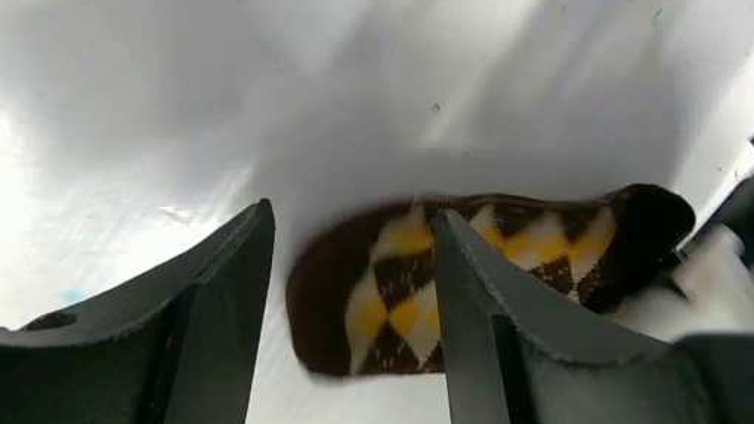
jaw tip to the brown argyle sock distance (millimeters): 65
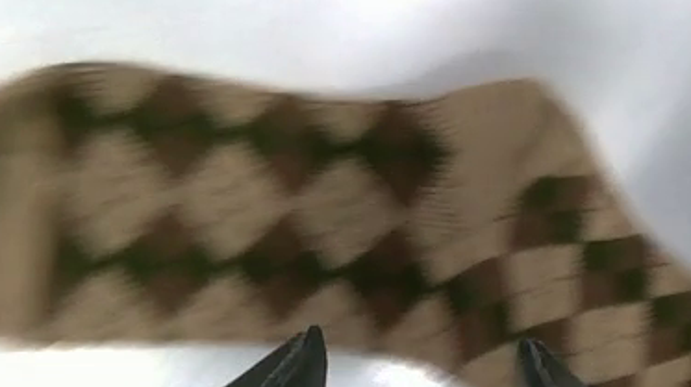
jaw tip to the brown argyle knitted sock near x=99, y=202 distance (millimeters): 109
